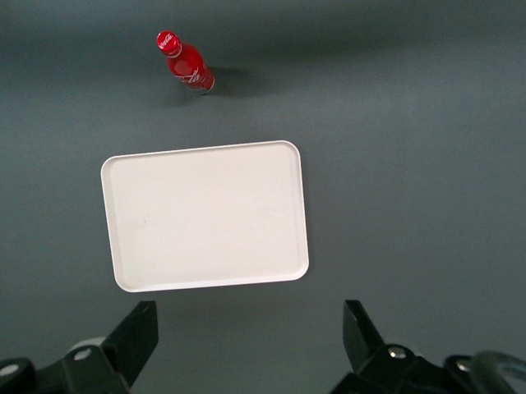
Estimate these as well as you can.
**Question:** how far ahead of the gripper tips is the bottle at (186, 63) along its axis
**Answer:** 32.8 centimeters along the approach axis.

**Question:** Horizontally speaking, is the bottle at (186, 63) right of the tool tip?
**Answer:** No.

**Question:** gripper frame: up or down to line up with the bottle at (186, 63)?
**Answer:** Shift up.

